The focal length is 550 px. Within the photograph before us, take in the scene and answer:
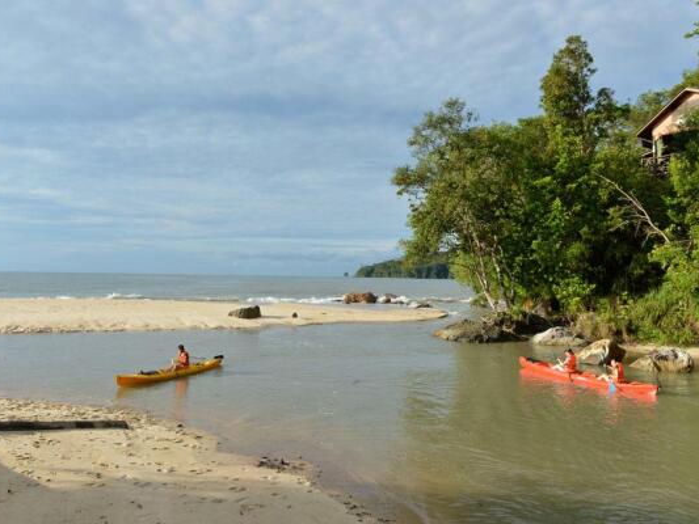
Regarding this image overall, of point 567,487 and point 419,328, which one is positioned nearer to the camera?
point 567,487

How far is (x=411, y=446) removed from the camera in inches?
485

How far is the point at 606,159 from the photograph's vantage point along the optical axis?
34345mm

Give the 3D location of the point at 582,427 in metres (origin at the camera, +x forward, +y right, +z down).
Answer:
(14.41, 5.97, 4.25)

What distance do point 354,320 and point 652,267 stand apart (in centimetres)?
2192

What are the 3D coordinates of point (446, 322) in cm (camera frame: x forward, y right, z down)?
(4740, 824, 521)

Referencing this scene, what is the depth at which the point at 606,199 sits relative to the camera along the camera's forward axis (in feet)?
111

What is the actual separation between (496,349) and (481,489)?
2131 cm

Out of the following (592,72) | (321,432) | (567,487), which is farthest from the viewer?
(592,72)

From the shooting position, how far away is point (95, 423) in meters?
11.5

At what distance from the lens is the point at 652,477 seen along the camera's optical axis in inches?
428

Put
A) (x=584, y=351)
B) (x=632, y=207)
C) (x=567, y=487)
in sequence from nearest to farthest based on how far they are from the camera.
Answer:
(x=567, y=487), (x=584, y=351), (x=632, y=207)

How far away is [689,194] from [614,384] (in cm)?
1725

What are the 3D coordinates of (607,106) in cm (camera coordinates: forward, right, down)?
(4085, 1868, -1126)

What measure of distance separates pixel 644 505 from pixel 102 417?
11344 mm

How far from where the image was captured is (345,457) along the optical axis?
37.1 feet

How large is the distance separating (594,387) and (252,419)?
12347mm

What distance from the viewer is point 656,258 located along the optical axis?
2914cm

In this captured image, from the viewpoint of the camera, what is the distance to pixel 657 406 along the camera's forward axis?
17.1 m

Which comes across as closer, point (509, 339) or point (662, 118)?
point (509, 339)

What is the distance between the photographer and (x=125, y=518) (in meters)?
6.83

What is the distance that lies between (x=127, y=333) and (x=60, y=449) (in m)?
24.5

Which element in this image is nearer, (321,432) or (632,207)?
(321,432)
